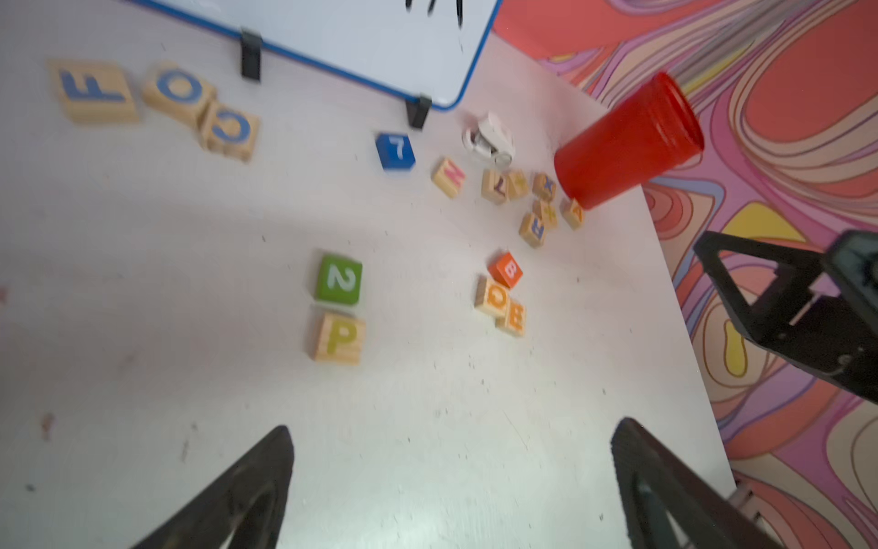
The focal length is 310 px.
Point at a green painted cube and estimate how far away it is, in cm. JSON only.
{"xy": [339, 269], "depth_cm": 22.8}
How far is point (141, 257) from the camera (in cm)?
18.0
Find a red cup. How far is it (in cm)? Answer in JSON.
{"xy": [647, 136], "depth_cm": 38.0}
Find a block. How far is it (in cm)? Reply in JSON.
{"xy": [93, 90], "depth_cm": 17.8}
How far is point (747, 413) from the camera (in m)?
0.554
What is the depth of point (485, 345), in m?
0.303
